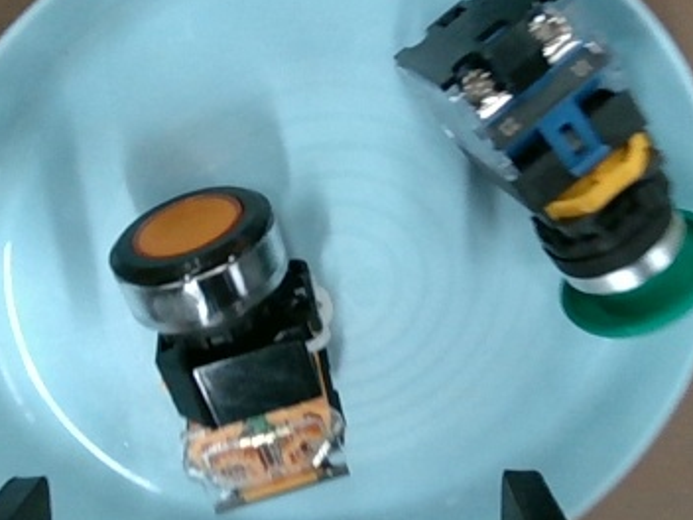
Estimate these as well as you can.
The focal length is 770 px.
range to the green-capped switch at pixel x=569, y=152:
14.5 centimeters
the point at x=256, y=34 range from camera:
15.9 centimeters
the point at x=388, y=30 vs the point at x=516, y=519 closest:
the point at x=516, y=519
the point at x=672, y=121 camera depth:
17.0 centimeters
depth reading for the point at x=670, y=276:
16.6 centimeters
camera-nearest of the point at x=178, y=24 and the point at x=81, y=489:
the point at x=178, y=24
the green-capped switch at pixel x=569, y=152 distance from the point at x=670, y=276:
4.2 centimeters
